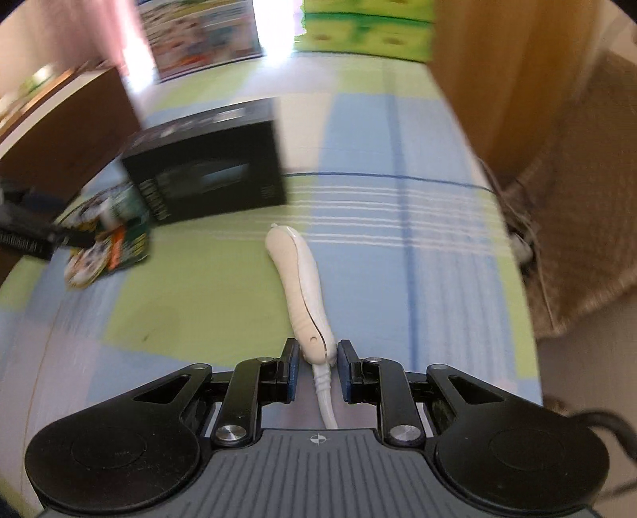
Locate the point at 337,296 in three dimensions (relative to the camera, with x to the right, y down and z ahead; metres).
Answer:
(0.013, 0.014, 0.196)

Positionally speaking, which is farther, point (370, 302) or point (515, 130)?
point (515, 130)

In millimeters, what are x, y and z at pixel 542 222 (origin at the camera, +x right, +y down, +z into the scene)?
(567, -135, 588)

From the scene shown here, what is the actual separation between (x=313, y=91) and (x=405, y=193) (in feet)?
0.735

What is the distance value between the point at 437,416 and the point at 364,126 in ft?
0.993

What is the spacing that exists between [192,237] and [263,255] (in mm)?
66

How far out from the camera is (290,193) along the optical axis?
24.7 cm

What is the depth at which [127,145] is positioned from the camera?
186 millimetres

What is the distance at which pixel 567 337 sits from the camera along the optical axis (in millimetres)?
479

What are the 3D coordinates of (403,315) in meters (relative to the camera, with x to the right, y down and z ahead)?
(0.055, 0.025, 0.186)

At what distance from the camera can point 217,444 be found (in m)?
0.053

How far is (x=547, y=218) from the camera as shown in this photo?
0.571 metres

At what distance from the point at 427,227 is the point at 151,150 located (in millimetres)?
218

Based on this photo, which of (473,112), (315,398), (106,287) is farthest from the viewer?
(473,112)

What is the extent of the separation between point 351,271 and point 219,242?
0.105m

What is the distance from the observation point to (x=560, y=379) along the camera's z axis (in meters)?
0.460

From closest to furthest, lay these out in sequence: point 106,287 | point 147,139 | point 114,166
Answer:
point 147,139 → point 106,287 → point 114,166

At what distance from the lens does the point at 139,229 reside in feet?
0.778

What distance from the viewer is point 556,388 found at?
0.455 metres

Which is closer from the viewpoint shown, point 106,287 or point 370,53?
point 106,287

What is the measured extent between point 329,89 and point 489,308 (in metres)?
0.340

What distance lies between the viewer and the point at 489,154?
0.685m

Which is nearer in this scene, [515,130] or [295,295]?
[295,295]
